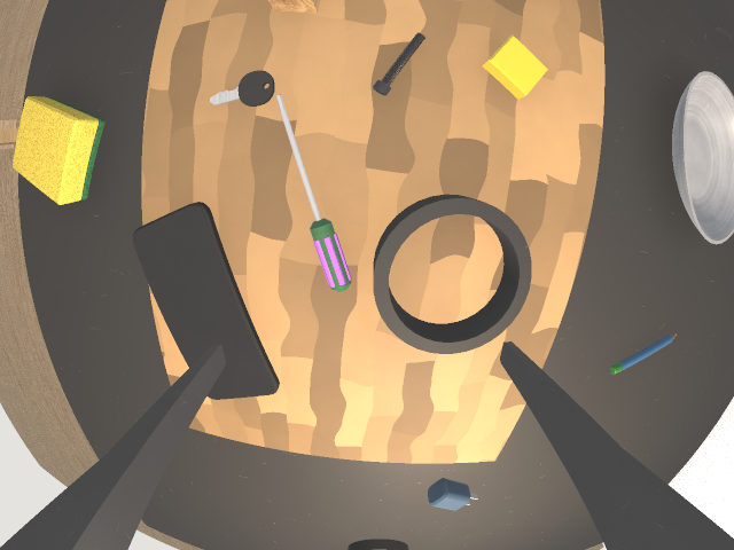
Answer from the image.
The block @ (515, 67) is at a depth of 0.133 m.
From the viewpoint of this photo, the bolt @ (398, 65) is 0.142 m away.
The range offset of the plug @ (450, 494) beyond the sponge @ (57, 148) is 0.109 m.
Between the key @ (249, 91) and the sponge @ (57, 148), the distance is 0.157 m.
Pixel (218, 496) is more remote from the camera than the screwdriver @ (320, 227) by 0.127 m.
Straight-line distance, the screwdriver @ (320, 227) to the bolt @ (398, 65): 0.101 m.
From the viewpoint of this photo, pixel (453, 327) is 0.194 m away.
